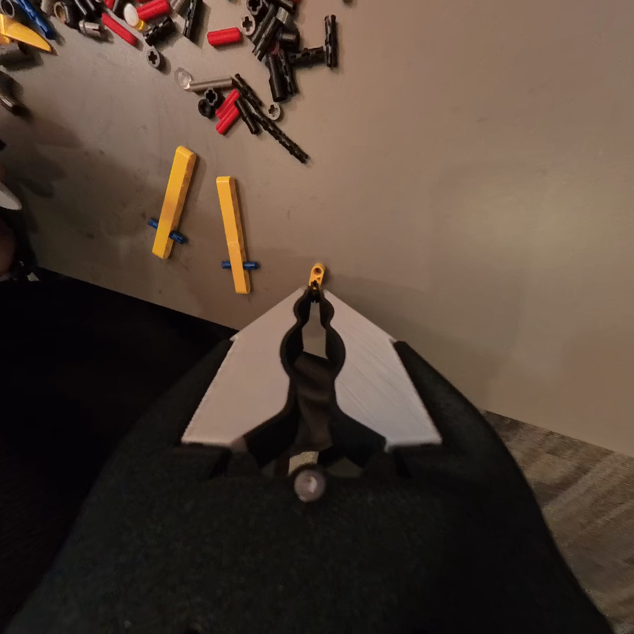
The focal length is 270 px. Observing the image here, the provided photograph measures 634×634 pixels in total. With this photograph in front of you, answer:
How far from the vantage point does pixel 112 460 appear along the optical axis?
0.06 m

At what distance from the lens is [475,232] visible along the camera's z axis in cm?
14.6

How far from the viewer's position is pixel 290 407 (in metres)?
0.07

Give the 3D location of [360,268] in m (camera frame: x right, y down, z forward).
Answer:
(0.027, -0.030, 0.166)

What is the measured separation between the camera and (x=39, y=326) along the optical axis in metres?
0.23

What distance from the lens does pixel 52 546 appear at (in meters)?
0.16

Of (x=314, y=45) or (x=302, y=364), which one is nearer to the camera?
(x=314, y=45)

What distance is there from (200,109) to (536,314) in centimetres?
22.1

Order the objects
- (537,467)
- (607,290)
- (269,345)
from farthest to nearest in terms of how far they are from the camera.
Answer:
(537,467)
(607,290)
(269,345)

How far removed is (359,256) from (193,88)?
122 mm

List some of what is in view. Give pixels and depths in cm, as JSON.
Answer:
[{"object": "grey table", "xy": [446, 171], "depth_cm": 13.6}]

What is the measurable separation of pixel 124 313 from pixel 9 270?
0.285 feet

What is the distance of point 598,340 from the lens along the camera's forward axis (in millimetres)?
159

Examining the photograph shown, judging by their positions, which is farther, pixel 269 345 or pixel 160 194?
pixel 160 194

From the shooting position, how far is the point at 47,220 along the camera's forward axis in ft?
0.63

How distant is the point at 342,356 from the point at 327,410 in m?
0.24

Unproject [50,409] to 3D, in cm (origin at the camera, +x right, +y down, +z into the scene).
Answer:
(-19.9, 6.9, 19.9)

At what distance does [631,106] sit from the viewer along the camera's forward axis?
113 mm
